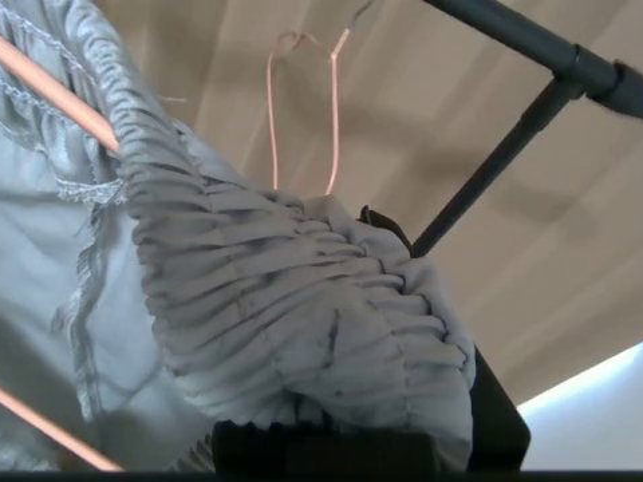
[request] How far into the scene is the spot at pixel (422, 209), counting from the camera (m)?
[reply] Close to 0.780 meters.
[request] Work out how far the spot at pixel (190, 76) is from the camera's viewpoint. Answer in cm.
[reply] Close to 59.3 centimeters.
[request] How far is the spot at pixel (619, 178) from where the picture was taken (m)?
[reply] That's 0.720 meters.
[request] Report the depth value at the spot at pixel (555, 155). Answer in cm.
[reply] 68.8 centimeters or so.
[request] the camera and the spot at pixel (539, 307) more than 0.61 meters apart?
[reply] yes
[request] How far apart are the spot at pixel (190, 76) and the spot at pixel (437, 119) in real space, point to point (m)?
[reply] Best guess: 0.358 meters.
